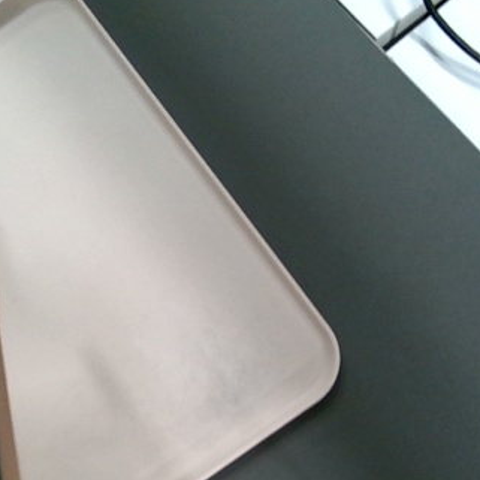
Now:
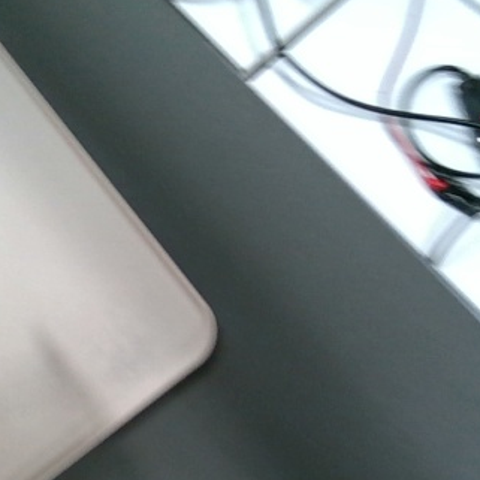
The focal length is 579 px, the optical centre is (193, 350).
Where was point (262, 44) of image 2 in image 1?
[403, 5]
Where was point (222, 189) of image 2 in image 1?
[351, 184]
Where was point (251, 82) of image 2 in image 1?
[390, 53]
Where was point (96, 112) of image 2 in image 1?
[197, 85]
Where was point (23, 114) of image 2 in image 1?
[108, 85]
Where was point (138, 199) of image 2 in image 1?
[246, 193]
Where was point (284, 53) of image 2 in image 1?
[435, 14]
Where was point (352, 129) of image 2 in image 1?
out of view
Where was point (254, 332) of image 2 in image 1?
[388, 365]
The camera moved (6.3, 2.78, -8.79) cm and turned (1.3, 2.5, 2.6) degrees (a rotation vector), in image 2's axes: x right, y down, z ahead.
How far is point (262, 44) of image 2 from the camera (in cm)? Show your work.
Match in image 1: (403, 5)
Lens distortion: too large to triangulate
Depth by eye ≈ 52.4 cm
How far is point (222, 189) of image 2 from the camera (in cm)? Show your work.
Match in image 1: (351, 184)
Lens distortion: small
Without the rotation = (351, 184) rotated by (-1.3, -2.5, -2.6) degrees = (316, 193)
Shift in x = 316 - 222 = 94 px
Pixels from centre = 316 - 193 = 123 px
Depth = (focal length · move right - pixels from centre · move ahead) / shift = (579 · 6.3 - 123 · (-8.79)) / 94 = (3647.7 - (-1081.17)) / 94 = 4728.87 / 94 = 50.3 cm
